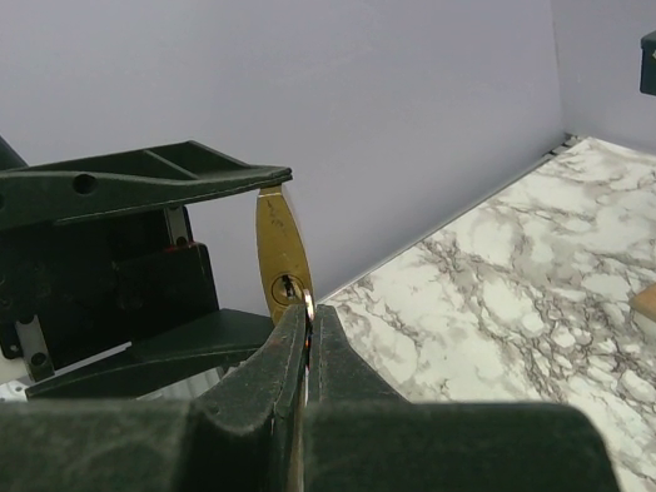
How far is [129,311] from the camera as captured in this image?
23.7cm

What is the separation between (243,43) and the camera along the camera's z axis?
0.616m

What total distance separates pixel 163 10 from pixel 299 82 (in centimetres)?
18.8

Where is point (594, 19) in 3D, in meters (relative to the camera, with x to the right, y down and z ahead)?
(0.399, -0.339, 0.729)

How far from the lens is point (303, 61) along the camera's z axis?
25.88 inches

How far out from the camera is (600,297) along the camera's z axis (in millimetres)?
591

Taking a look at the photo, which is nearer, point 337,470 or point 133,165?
point 337,470

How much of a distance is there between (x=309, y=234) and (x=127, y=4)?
15.38 inches

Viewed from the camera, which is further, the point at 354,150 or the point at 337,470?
the point at 354,150

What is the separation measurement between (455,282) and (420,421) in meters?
0.693

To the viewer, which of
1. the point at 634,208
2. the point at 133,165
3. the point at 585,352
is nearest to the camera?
the point at 133,165

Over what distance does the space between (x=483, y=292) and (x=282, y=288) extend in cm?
54.2

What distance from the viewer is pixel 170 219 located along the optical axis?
256 millimetres

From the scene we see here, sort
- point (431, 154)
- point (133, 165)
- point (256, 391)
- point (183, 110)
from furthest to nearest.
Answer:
point (431, 154) > point (183, 110) > point (133, 165) > point (256, 391)

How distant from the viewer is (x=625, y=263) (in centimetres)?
61.5

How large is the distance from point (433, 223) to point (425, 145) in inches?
5.73

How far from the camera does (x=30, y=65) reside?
21.10 inches

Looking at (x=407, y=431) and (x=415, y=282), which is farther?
(x=415, y=282)

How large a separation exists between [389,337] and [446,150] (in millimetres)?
336

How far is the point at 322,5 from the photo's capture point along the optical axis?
63.8 centimetres

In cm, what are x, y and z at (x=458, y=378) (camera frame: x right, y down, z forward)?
(15.6, 15.8, 57.9)

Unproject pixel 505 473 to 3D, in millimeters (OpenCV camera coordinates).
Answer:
(11, 14, 31)

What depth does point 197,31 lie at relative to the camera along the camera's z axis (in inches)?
23.21
